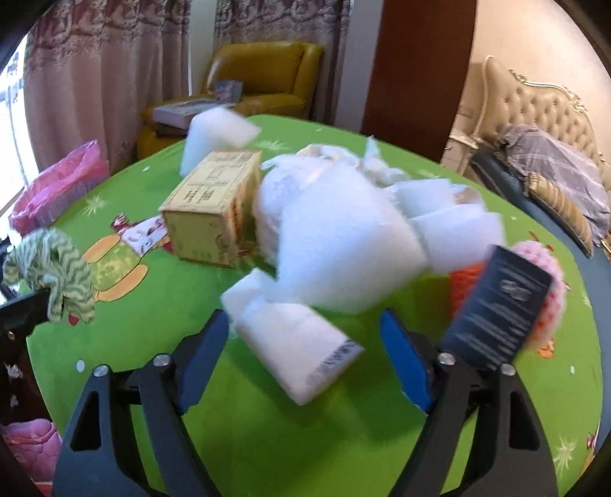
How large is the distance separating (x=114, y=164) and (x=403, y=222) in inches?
63.39

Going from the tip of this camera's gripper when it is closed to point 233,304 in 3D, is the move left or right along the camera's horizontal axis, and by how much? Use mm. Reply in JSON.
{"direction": "left", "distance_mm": 38}

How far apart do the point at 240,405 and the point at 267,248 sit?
104 mm

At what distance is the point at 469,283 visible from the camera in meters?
0.111

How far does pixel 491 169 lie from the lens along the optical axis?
1.081m

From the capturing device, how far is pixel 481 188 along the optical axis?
0.331 metres

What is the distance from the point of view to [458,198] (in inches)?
6.91

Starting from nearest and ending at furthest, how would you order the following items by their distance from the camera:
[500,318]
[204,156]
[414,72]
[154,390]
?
[154,390] → [500,318] → [204,156] → [414,72]

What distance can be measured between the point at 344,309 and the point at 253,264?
0.077 m

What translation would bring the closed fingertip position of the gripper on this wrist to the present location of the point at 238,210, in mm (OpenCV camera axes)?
(-47, -64, 25)

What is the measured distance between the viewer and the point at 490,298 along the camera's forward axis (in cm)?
8.6

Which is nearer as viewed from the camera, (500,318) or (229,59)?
(500,318)

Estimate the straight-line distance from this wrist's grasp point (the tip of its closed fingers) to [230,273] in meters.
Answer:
0.069

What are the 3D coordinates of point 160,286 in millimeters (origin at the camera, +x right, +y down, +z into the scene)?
(-107, 26, 149)

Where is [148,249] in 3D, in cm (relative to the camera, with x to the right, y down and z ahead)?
(-13.7, -0.2, 17.3)

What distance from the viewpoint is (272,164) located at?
170 millimetres

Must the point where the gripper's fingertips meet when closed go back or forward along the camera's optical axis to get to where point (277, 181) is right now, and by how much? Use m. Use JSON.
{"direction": "forward", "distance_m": 0.027}

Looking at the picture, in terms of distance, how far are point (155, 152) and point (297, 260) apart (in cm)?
127.7

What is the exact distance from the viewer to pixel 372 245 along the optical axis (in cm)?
9.6

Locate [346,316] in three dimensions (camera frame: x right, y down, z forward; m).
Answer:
(0.027, 0.042, 0.146)

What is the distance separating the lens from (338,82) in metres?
1.293

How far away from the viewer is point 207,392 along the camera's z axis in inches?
4.10

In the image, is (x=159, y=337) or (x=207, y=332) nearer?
(x=207, y=332)

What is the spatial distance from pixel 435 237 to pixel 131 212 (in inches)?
11.22

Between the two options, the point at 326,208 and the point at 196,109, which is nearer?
the point at 326,208

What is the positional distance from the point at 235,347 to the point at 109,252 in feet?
0.522

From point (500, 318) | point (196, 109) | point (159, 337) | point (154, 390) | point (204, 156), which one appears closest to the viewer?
point (154, 390)
